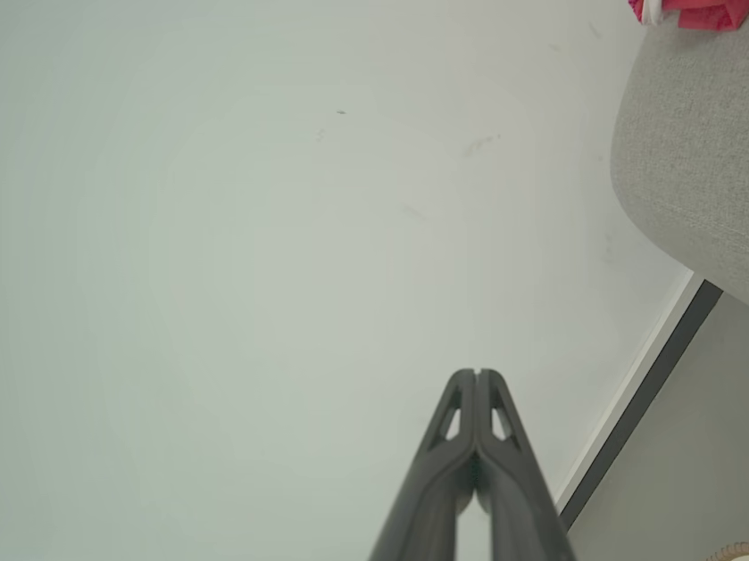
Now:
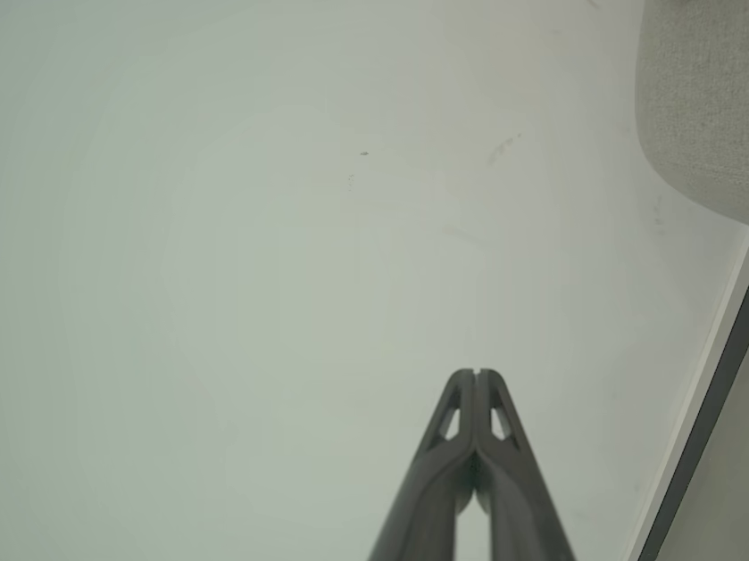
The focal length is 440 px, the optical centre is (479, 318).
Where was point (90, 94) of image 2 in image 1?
out of view
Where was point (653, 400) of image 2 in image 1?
[570, 416]
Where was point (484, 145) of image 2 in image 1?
[463, 137]
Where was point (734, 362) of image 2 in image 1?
[649, 394]
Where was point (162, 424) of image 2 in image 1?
[55, 351]
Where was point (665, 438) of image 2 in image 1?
[574, 454]
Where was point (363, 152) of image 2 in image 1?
[340, 113]
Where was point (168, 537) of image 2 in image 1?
[36, 475]
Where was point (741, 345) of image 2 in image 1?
[658, 379]
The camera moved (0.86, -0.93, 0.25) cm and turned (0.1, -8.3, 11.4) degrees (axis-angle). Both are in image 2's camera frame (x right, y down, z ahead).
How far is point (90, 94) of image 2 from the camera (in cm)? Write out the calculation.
Same point in image 1: out of view, so can't triangulate
Depth: about 45.3 cm
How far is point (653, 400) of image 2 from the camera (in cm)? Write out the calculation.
Same point in image 1: (570, 416)
Lens distortion: small
Without the rotation = (570, 416) rotated by (-0.1, 8.3, -11.4) degrees = (658, 394)
Parallax in y = 394 - 400 = -6 px, too small to triangulate
Depth: about 68.9 cm
